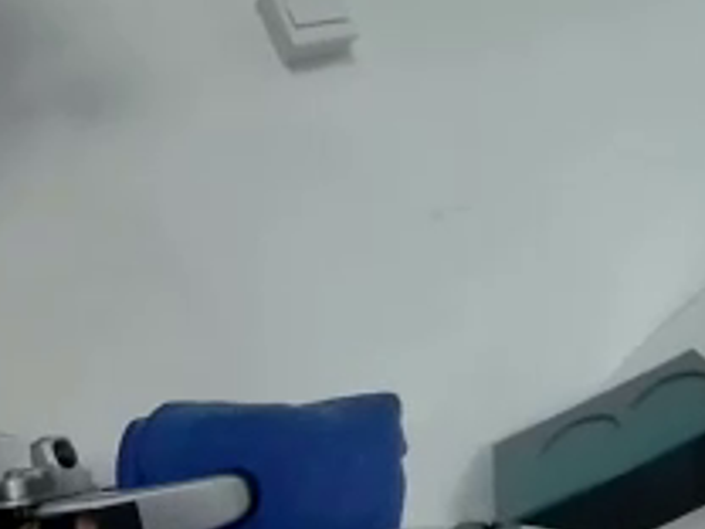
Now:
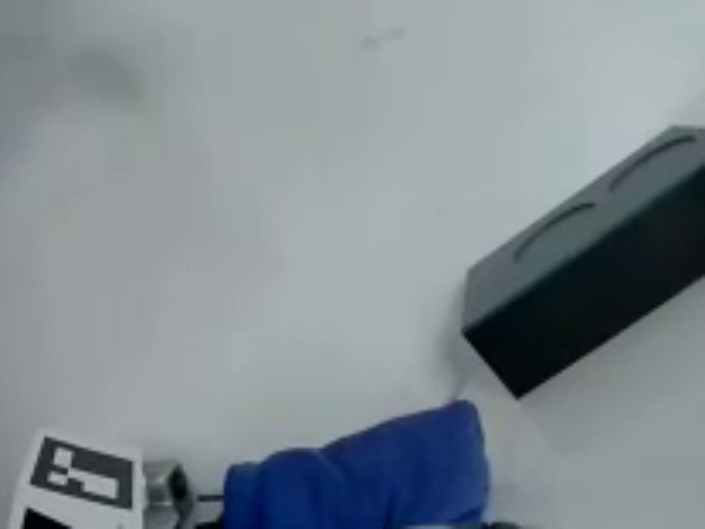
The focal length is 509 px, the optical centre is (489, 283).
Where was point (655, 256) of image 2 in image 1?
[667, 488]
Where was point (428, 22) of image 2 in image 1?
[489, 200]
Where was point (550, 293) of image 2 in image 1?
[576, 507]
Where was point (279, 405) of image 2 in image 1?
out of view
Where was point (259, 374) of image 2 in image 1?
hidden
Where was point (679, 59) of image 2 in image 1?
[697, 241]
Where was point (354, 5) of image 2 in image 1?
[427, 177]
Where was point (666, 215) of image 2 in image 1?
[681, 458]
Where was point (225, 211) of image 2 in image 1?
[290, 366]
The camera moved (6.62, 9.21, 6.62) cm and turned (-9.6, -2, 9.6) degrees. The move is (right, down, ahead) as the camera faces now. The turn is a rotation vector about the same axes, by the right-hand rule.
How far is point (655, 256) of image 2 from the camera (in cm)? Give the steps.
Match in image 1: (667, 488)
Lens distortion: too large to triangulate
Depth ≈ 33.4 cm
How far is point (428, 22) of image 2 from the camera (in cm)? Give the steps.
Match in image 1: (489, 200)
Lens distortion: too large to triangulate
Depth ≈ 55.6 cm
